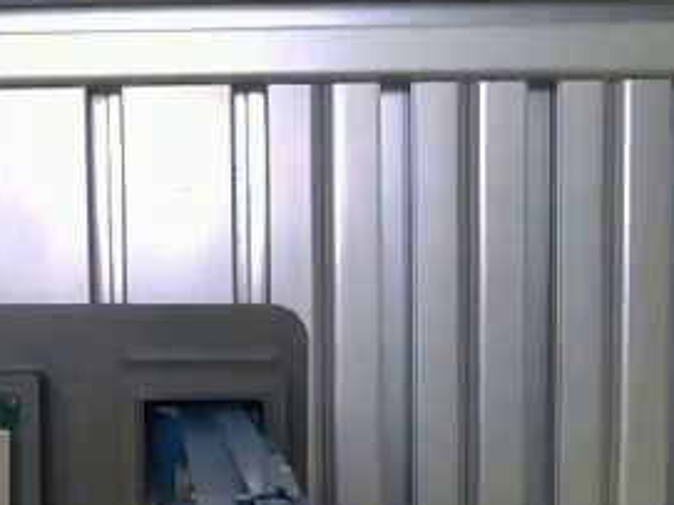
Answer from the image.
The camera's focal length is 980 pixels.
<question>camera to the spot at pixel <468, 41> distance pls
(Unit: centimetres) No need to be exact.</question>
<answer>28 cm</answer>
<question>Is the spot at pixel <225, 304> at less than 10 cm from the camera? Write 1 for yes and 0 for no.</question>
<answer>0</answer>
<question>Looking at this photo, what's the depth of the spot at pixel <657, 466> (centimetres)? No need to be exact.</question>
<answer>28 cm</answer>
<question>Give the depth of the spot at pixel <247, 80> relative to the camera. (Unit: centimetres) No need to be exact.</question>
<answer>27 cm</answer>
<question>Estimate the camera's range to the spot at pixel <254, 41>. (Unit: centimetres) No need to be exact.</question>
<answer>27 cm</answer>
<question>Is the camera more than 40 cm away from the spot at pixel <225, 250>? Write 1 for yes and 0 for no.</question>
<answer>0</answer>
